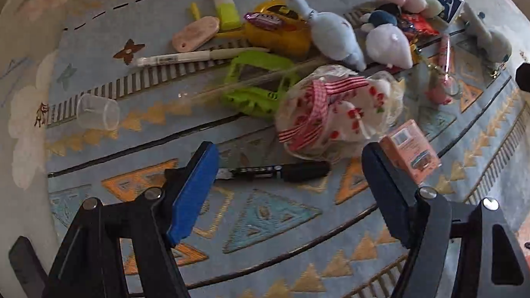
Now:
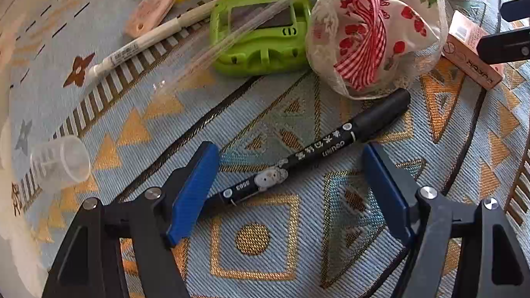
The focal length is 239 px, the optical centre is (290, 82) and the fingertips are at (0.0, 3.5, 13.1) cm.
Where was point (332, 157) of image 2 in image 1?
[263, 180]
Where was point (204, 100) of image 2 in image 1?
[206, 115]
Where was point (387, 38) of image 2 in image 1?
[327, 126]
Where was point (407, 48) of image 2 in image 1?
[339, 137]
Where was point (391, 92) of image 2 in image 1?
[318, 161]
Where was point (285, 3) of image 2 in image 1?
[279, 75]
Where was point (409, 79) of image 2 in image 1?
[340, 156]
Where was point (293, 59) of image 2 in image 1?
[268, 113]
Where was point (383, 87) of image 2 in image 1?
[320, 154]
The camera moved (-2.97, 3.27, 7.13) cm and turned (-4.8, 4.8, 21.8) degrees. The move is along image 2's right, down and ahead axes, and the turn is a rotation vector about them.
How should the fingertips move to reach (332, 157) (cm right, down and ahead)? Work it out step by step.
In image 1: (263, 180)
Lens distortion: small
With the camera's turn undone = (263, 180) rotated by (4.8, -4.8, -21.8) degrees = (278, 165)
Disparity in x = 278 - 332 = -54 px
Pixels from centre = 278 - 290 = -12 px
Depth = (focal length × move right - pixels from centre × move ahead) / disparity = (239 × (-2.97) - (-12) × 7.13) / (-54) = (-709.83 - (-85.56)) / (-54) = -624.27 / (-54) = 11.6 cm
Right of the camera ≈ 2.1 cm
Down from the camera ≈ 3.8 cm
Offset = (right, down, depth) - fingertips = (2.1, 3.8, 11.6) - (0.0, 3.5, 13.1) = (2.1, 0.3, -1.5) cm
Is that point where the fingertips would close? maybe
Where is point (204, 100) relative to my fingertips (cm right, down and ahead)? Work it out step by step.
In image 1: (206, 115)
Lens distortion: too large to triangulate
Depth by eye ≈ 13.3 cm
Right of the camera ≈ -5.0 cm
Down from the camera ≈ 1.0 cm
Offset = (right, down, depth) - fingertips = (-5.0, 1.0, 13.3) - (0.0, 3.5, 13.1) = (-5.0, -2.5, 0.2) cm
Is that point where the fingertips would close? no
